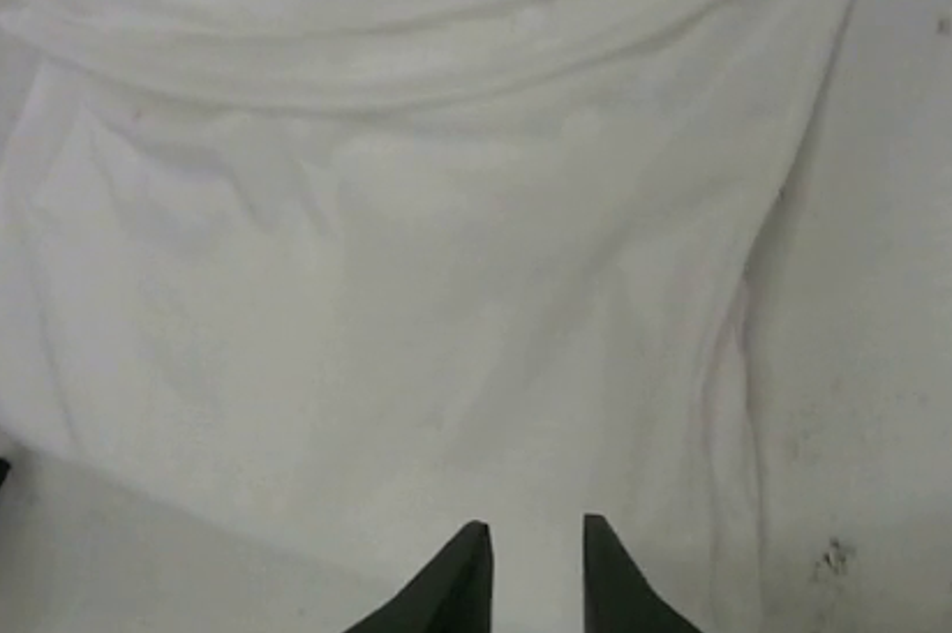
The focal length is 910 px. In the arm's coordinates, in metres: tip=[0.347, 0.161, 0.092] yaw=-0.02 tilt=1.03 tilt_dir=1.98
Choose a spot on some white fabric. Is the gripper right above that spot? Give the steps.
White fabric: at (373, 216)
Spot straight below the gripper: (719, 511)
Offset right in the image ≈ -0.103 m
Offset up in the image ≈ 0.081 m
Image right, in the arm's axes = (cos(yaw), sin(yaw)) = (cos(-0.02), sin(-0.02)) = (1.000, -0.020)
Image up, in the arm's axes = (-sin(yaw), cos(yaw)) = (0.020, 1.000)
Move = offset right · image right + offset up · image up = -0.103 · (1.000, -0.020) + 0.081 · (0.020, 1.000) = (-0.101, 0.083) m
Target = tip + move = (0.347, 0.161) + (-0.101, 0.083) = (0.246, 0.244) m
Distance to move = √((-0.101)² + 0.083²) = 0.131 m
Lined up (within 0.02 m)? 0.131 ≥ 0.02, so no
